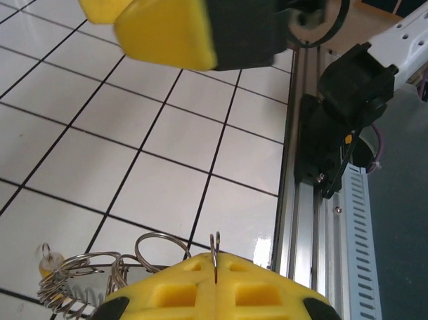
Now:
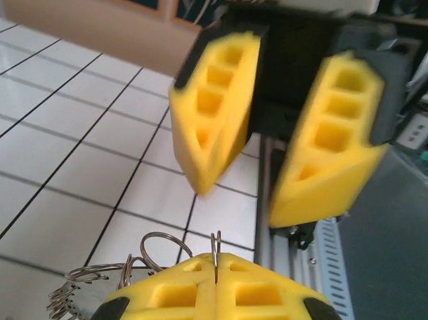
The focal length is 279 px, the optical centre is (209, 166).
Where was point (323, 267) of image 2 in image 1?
[349, 216]
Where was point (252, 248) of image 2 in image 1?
[276, 195]
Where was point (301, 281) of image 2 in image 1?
[325, 230]
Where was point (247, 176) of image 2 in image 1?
[274, 122]
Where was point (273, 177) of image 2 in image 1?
[302, 123]
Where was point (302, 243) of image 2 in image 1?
[327, 191]
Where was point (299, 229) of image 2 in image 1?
[325, 178]
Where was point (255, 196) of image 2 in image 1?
[281, 142]
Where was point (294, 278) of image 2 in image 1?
[317, 226]
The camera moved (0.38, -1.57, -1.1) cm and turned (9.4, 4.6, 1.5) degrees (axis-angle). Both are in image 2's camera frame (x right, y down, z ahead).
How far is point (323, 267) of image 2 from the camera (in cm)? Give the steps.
Match in image 1: (349, 216)
Lens distortion: small
With the camera's turn undone = (349, 216) rotated by (-9.4, -4.6, -1.5) degrees = (329, 259)
Disparity in y = 259 − 267 = -8 px, too small to triangulate
Depth by eye ≈ 39.7 cm
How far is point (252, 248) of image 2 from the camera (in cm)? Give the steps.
Match in image 1: (276, 195)
Lens distortion: small
With the camera's turn undone = (276, 195) rotated by (-9.4, -4.6, -1.5) degrees = (256, 240)
Disparity in y = 240 − 248 = -8 px, too small to triangulate
Depth by eye ≈ 38.8 cm
